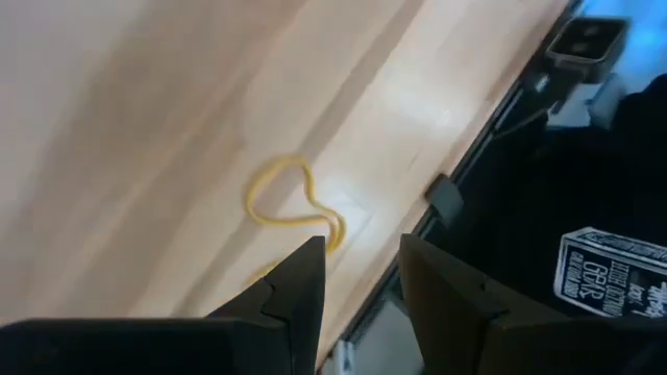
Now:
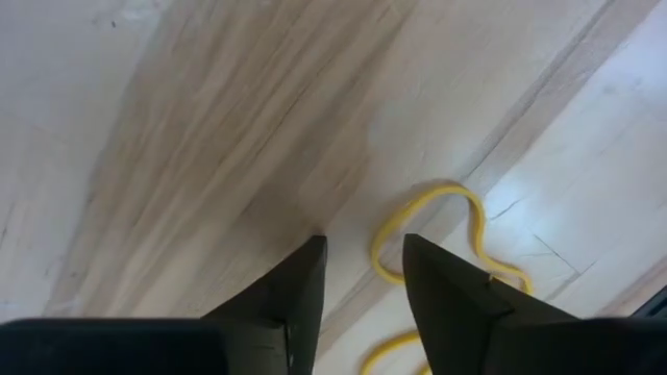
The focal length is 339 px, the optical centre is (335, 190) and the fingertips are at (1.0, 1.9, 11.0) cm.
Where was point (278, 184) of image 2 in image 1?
[184, 158]
